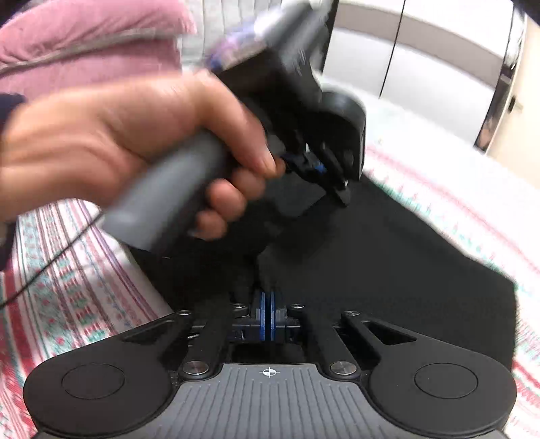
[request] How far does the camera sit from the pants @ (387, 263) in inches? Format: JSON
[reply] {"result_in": 8.8}
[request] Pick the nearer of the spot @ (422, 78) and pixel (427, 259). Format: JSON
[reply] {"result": "pixel (427, 259)"}
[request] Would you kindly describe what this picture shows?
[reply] A blurry hand holds a black gripper-like device against dark fabric on a light floral-patterned cloth, with the camera's own black gripper jaws visible along the bottom edge.
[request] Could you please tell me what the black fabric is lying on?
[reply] A light floral-patterned cloth
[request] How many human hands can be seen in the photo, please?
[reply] One hand
